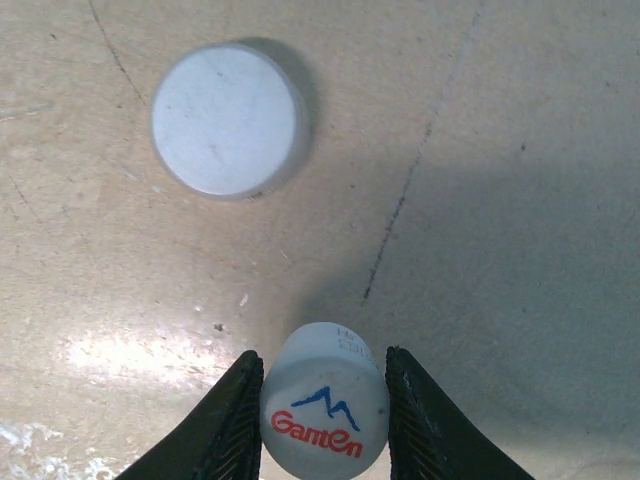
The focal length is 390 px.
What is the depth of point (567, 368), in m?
0.109
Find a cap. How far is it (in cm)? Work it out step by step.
Location: (230, 119)
Edges: (172, 66), (283, 178)
Span in pixels = √((283 - 172)² + (178 - 66)²) = 158 px
Real span ≈ 3.9 cm
Depth = focal length · real span / span in pixels = 390 · 3.9 / 158 = 9.6 cm
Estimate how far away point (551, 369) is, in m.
0.109
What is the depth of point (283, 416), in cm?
8.3
